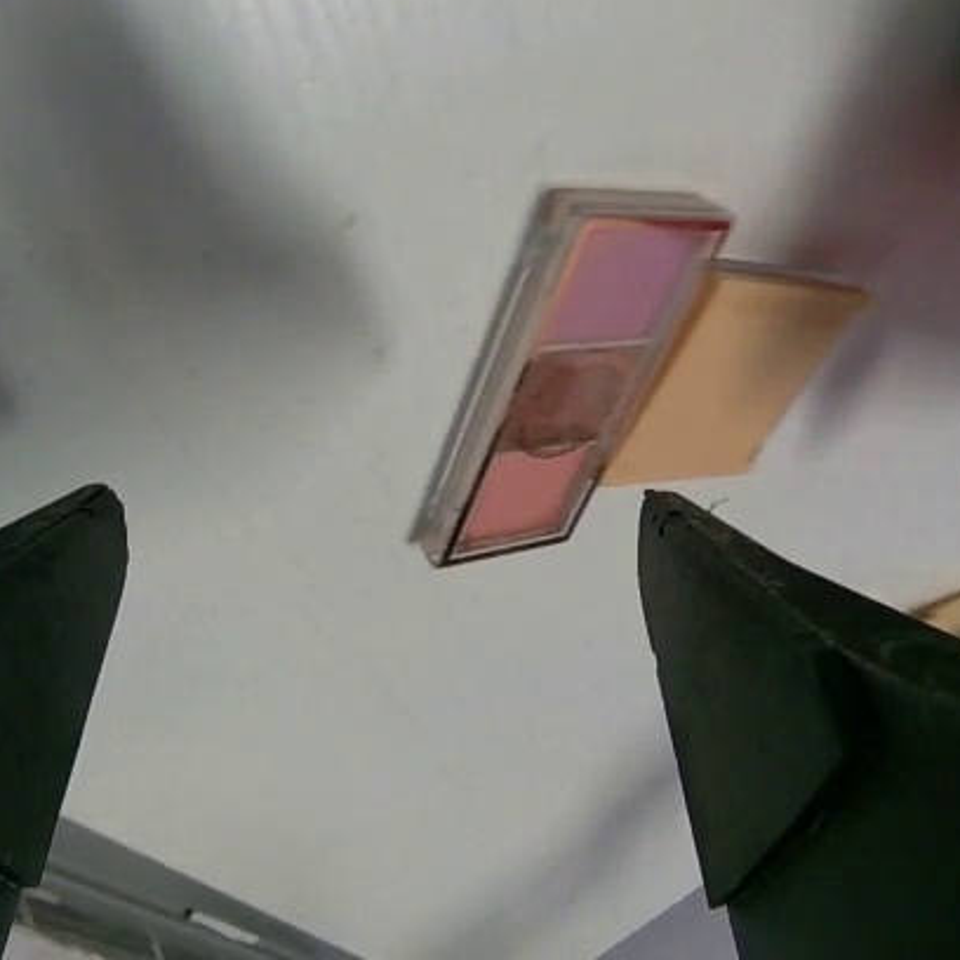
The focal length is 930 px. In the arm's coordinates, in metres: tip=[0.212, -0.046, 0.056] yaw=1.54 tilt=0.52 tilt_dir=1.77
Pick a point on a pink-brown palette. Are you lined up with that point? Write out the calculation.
Pink-brown palette: pixel (598, 295)
Spot straight below the gripper: (267, 345)
Error right in the picture ≈ 0.075 m
Error up in the picture ≈ -0.011 m, ignoring height (the point only appears above the landing spot because of the viewpoint)
Picture right, in the arm's axes = (cos(yaw), sin(yaw)) = (cos(1.54), sin(1.54)) = (0.031, 1.000)
Picture up, in the arm's axes = (-sin(yaw), cos(yaw)) = (-1.000, 0.031)
Move = error right × picture right + error up × picture up = 0.075 × (0.031, 1.000) + (-0.011) × (-1.000, 0.031) = (0.013, 0.075) m
New position = tip + move = (0.212, -0.046) + (0.013, 0.075) = (0.225, 0.029) m
Length of the move = √(0.013² + 0.075²) = 0.076 m
Lined up (within 0.02 m)? 0.076 ≥ 0.02, so no
